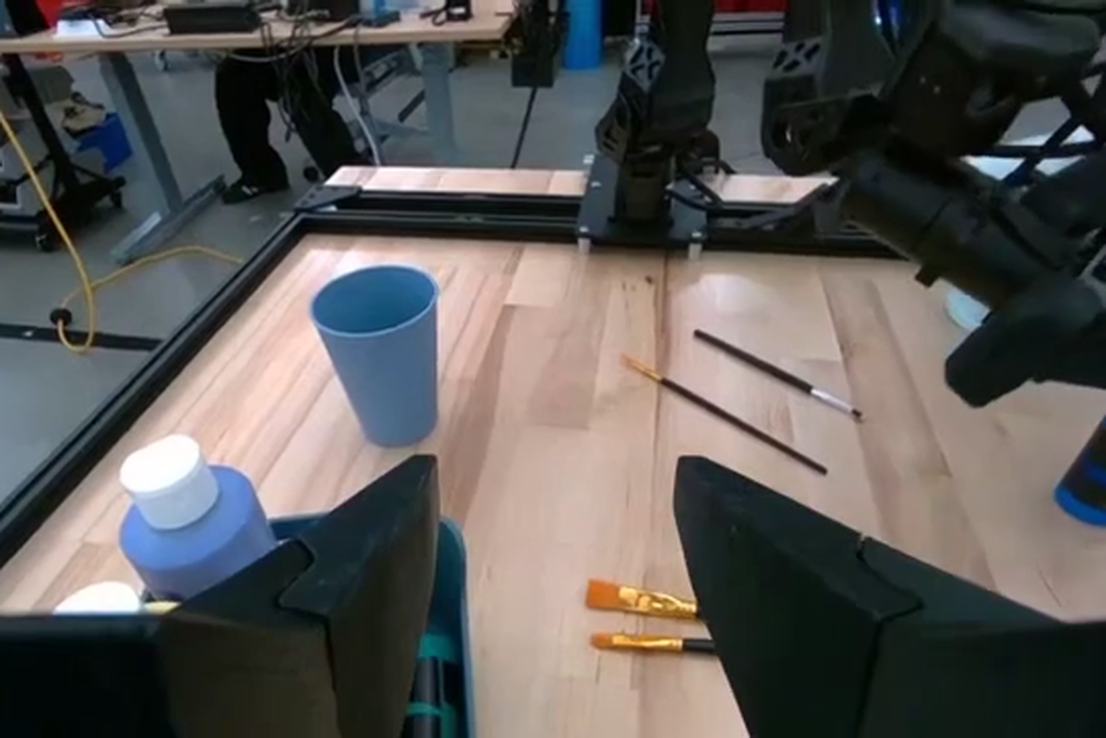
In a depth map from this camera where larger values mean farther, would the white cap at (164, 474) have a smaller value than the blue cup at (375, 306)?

yes

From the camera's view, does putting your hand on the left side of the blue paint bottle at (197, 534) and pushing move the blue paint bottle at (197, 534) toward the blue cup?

yes

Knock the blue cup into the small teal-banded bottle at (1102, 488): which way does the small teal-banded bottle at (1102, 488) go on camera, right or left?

right

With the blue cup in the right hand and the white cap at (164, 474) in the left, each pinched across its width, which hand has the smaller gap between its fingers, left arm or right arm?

left arm

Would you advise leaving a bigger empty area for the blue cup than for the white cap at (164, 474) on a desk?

yes

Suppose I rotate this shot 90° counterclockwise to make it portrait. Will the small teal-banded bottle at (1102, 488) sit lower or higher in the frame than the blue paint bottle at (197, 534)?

higher

